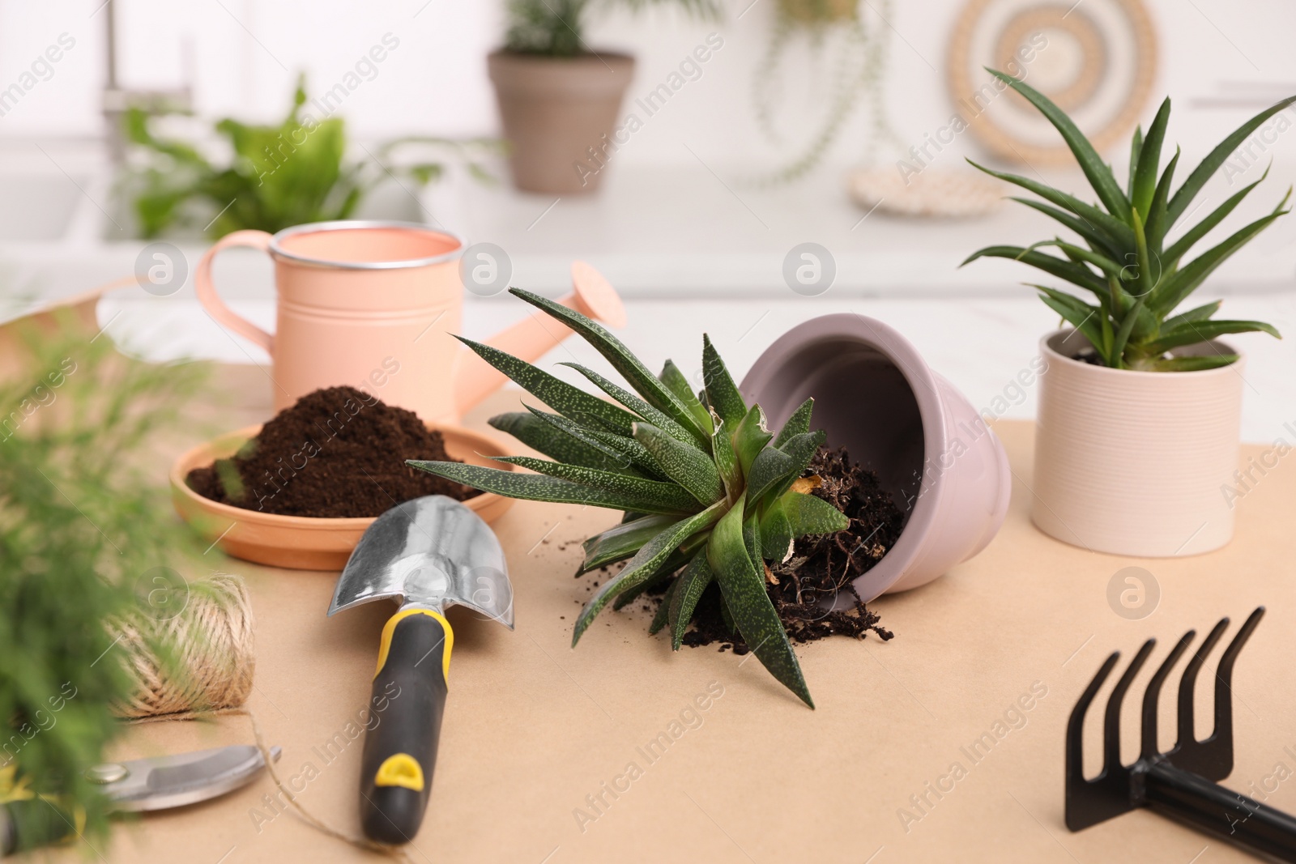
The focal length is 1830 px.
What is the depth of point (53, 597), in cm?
68.2
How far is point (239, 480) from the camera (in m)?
0.985
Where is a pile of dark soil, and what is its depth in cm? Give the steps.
Pixel: (330, 460)
Edge pixels: (185, 478), (445, 447)
Size in the image = sqrt((445 - 185)**2 + (478 - 447)**2) = 262 px
Real size ~ 14.5 cm
Distance = focal length * real size / size in the image = 1830 * 14.5 / 262 = 101.3 cm
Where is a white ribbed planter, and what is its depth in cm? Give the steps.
Pixel: (1136, 453)
Edge pixels: (1040, 406), (1231, 509)
Size in the image = sqrt((1231 - 1040)**2 + (509 - 406)**2) = 217 px
Real size ~ 12.4 cm
Distance = focal length * real size / size in the image = 1830 * 12.4 / 217 = 104.6 cm
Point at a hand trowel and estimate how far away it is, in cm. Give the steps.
Pixel: (416, 643)
Edge pixels: (385, 842), (440, 495)
Size in the image = sqrt((440 - 385)**2 + (842 - 495)**2) = 351 px
Real size ~ 17.1 cm
Distance = focal length * real size / size in the image = 1830 * 17.1 / 351 = 89.2 cm
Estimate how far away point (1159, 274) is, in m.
1.028
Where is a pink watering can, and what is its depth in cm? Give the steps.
Pixel: (385, 315)
Edge pixels: (194, 287), (622, 323)
Size in the image = sqrt((622 - 194)**2 + (323 - 287)**2) = 430 px
Real size ~ 26.1 cm
Distance = focal length * real size / size in the image = 1830 * 26.1 / 430 = 111.1 cm
